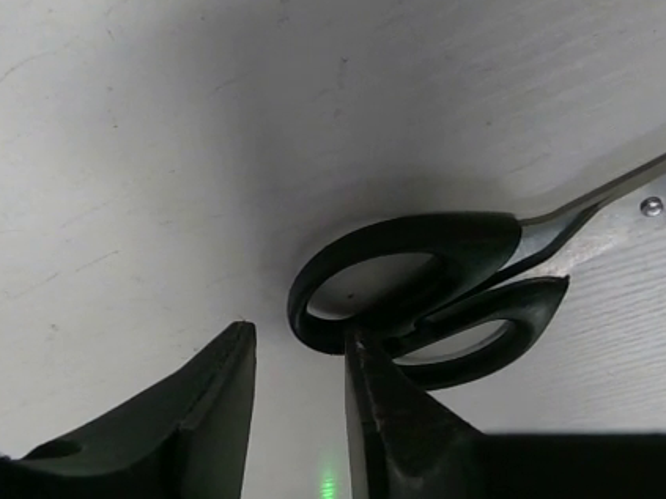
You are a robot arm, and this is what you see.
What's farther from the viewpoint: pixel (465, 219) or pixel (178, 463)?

Pixel (465, 219).

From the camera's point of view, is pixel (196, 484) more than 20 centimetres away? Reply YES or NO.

NO.

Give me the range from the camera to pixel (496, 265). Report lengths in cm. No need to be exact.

14 centimetres.

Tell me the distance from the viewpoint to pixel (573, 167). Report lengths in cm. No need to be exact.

13 centimetres.

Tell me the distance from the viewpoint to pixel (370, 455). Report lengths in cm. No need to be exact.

7 centimetres.

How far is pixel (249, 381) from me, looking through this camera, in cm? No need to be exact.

13 centimetres.

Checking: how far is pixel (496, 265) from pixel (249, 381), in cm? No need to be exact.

6 centimetres.

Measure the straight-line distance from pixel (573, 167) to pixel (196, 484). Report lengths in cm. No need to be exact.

10 centimetres.

